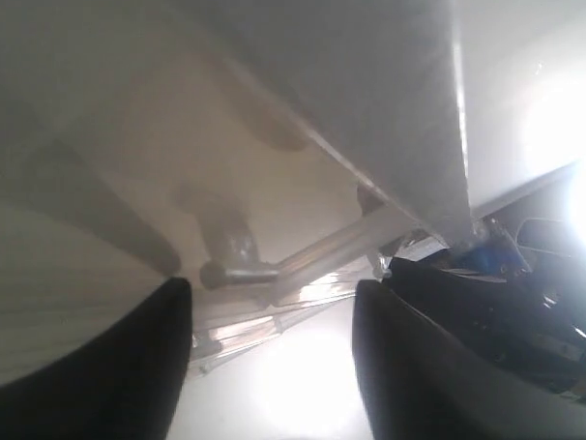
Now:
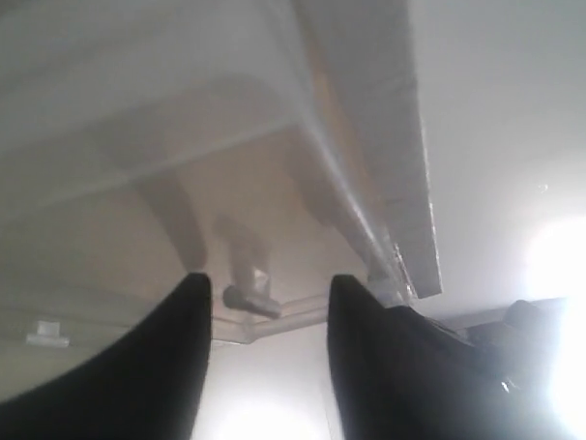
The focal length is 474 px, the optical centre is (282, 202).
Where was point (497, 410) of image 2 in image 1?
on the gripper
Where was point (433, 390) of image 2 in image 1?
on the gripper
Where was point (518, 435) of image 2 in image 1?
on the gripper
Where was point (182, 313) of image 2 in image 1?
on the gripper
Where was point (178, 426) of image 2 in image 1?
on the gripper
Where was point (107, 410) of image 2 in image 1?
on the gripper
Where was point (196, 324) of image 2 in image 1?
on the gripper
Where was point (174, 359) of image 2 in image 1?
on the gripper
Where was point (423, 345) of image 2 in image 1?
on the gripper
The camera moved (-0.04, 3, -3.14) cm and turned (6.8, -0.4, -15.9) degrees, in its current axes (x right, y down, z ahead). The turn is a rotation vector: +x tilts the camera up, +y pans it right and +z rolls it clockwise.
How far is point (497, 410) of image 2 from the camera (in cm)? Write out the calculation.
Match in image 1: it moves with the camera, so can't triangulate
Estimated depth: about 6.2 cm
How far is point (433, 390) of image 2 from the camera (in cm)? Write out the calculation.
Match in image 1: it moves with the camera, so can't triangulate
Estimated depth: about 6.8 cm
